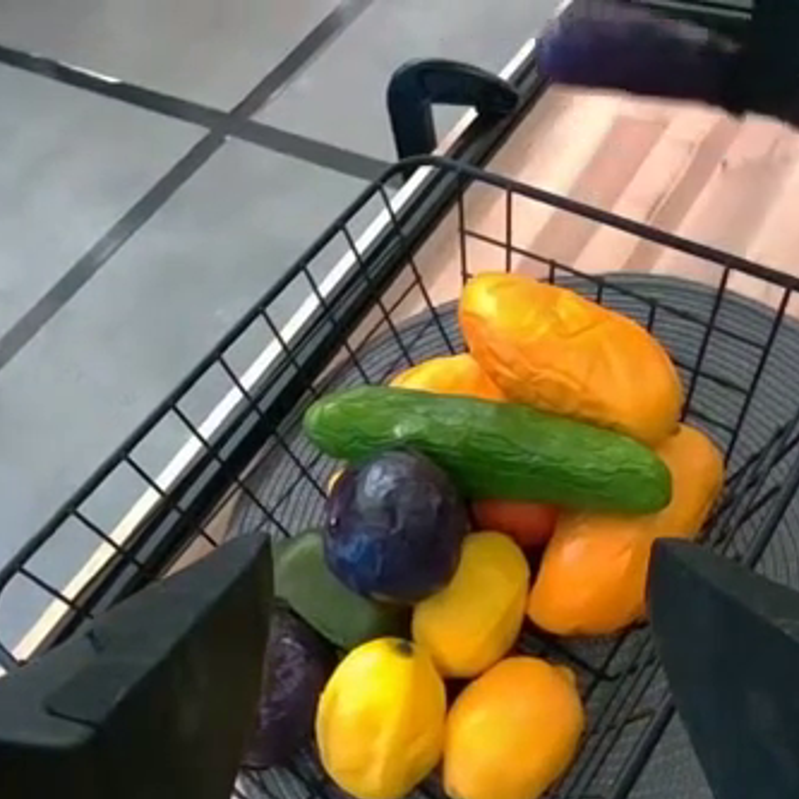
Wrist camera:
Operator: Left or right of the claw is the cucumber seen at (521, 454)?
Robot: right
Operator: How far does the arm still need to advance before the fingertips are even with the cucumber seen at (521, 454) in centimetres? Just the number.
Robot: 20.7
